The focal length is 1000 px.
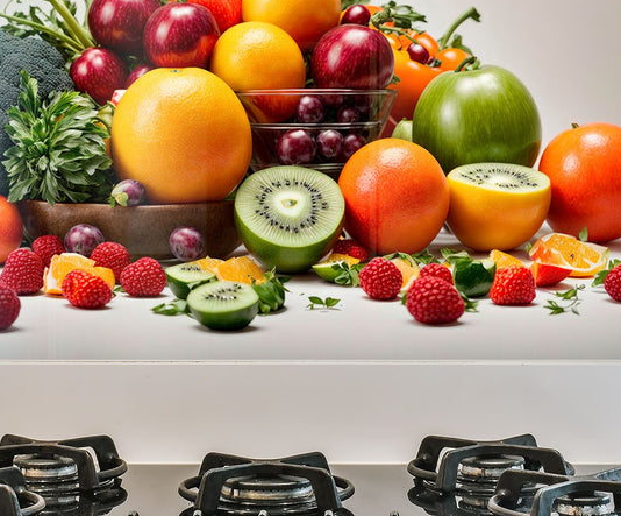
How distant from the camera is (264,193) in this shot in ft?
3.98

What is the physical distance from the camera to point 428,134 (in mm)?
1231

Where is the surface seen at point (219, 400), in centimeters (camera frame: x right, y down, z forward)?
(-11, 17, 122)

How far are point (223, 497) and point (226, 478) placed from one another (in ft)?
0.13

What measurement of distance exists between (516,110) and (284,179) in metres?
0.30

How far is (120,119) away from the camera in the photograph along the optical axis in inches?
46.7

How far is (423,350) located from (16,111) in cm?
58

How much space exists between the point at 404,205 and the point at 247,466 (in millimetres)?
373

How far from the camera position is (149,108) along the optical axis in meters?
1.18

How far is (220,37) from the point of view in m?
1.20

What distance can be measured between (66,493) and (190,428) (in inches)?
7.9

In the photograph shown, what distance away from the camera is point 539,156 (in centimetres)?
126

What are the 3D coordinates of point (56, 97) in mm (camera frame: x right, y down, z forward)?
(-310, -195, 1192)

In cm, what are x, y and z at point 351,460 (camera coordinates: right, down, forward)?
(5, 24, 124)

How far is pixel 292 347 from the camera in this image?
123cm

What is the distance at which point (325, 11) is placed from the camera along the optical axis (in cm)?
121

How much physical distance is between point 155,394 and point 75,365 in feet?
0.34

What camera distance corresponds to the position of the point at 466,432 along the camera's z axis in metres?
1.25
